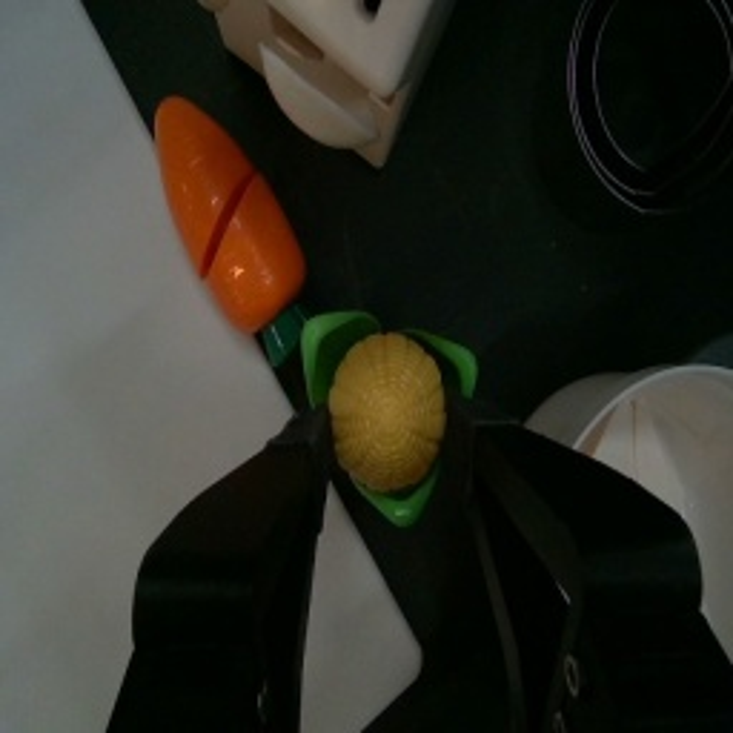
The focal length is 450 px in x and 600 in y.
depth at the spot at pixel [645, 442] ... 0.195 meters.
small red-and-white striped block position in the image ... No small red-and-white striped block in this image.
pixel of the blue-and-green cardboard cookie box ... No blue-and-green cardboard cookie box in view.
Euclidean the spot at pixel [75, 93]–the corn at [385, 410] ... 0.156 meters.
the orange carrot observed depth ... 0.156 meters.
